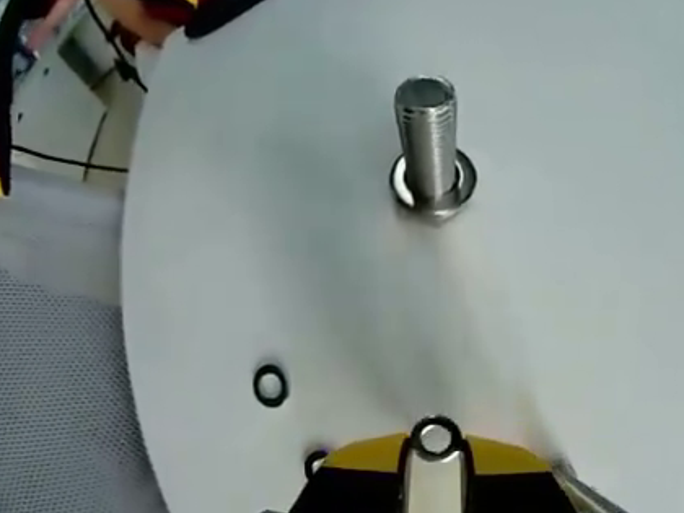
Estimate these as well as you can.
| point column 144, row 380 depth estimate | 17 cm. |
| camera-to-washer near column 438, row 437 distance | 12 cm. |
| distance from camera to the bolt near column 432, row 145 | 11 cm. |
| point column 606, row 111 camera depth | 15 cm. |
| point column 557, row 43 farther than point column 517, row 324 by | 5 cm. |
